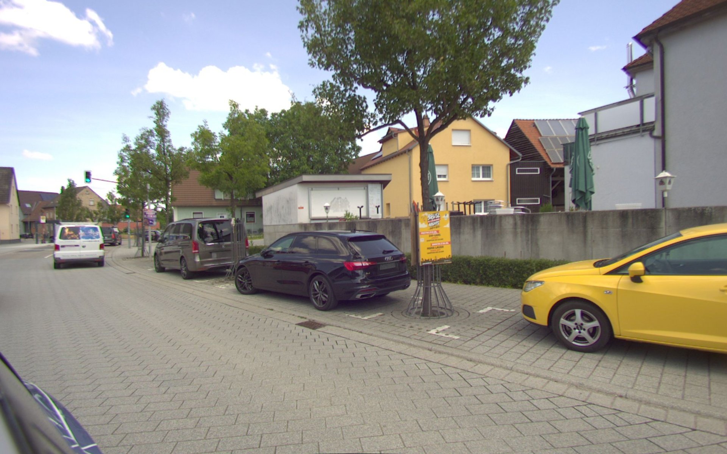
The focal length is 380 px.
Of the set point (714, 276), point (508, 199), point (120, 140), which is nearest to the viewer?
point (714, 276)

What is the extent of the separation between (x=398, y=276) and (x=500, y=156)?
88.8 ft

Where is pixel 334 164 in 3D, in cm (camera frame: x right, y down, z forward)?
(-252, -647, 4118)

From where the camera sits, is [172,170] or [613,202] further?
[172,170]

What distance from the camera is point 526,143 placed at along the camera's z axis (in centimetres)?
3338

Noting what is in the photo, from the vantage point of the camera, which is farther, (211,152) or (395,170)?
(395,170)

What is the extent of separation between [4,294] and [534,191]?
3248 centimetres

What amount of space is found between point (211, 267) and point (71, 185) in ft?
274

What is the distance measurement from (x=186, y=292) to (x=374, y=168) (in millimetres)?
28445

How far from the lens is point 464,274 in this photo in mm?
9258

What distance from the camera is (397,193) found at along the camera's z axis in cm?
3194

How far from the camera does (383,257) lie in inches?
264

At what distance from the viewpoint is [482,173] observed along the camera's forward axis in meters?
30.8

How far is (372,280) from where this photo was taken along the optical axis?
21.0 feet

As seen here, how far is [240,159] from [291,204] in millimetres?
5179

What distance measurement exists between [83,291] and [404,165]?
24238mm

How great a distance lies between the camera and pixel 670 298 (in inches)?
149

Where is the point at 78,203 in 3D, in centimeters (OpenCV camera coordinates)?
(-5552, -425, 7505)

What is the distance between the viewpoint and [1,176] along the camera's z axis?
51843 millimetres

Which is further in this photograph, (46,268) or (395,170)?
(395,170)

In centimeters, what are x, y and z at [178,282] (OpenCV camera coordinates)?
(-567, 174, 1192)

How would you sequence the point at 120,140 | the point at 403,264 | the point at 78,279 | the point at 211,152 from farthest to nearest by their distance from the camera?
the point at 120,140 → the point at 78,279 → the point at 211,152 → the point at 403,264

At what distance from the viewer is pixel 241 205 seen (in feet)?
135
